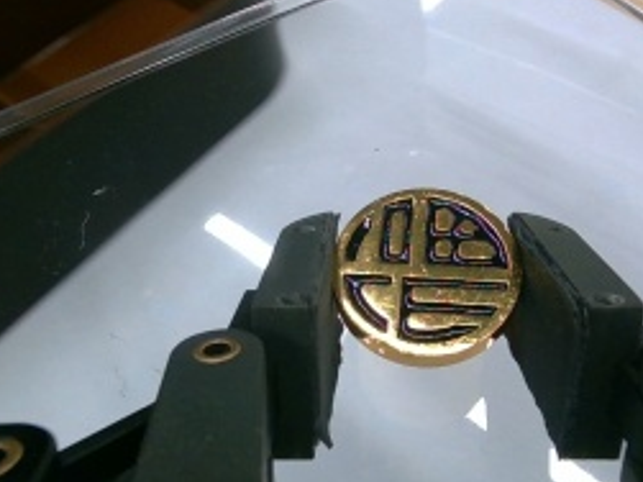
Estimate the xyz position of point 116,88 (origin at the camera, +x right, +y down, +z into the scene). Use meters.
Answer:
(-0.073, -0.055, 0.206)

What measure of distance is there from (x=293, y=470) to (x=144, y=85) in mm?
148

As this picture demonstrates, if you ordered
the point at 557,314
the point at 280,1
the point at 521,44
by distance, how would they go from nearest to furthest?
the point at 557,314 → the point at 521,44 → the point at 280,1

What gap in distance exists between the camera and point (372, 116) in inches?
10.38

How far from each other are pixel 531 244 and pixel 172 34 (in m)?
0.17

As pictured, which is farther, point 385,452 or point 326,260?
point 385,452

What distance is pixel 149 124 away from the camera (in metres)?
0.23

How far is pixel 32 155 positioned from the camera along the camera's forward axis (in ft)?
0.64

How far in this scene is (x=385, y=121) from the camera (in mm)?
261

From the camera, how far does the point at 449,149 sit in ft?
0.81

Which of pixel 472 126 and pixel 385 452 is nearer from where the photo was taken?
pixel 385 452

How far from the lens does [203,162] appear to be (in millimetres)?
260

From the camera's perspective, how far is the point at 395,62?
11.05 inches

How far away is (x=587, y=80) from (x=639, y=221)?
0.269ft

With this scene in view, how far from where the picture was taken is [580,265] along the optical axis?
80 millimetres

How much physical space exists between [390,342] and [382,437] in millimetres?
113

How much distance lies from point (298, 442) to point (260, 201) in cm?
17.5

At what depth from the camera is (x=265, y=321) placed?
76 millimetres

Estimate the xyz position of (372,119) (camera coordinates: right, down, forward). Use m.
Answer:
(0.025, -0.058, 0.263)

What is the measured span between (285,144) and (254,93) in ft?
0.09

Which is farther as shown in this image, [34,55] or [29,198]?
[34,55]

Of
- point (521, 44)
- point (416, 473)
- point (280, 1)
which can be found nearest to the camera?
point (416, 473)

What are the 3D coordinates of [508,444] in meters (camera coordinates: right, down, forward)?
(0.062, 0.068, 0.181)
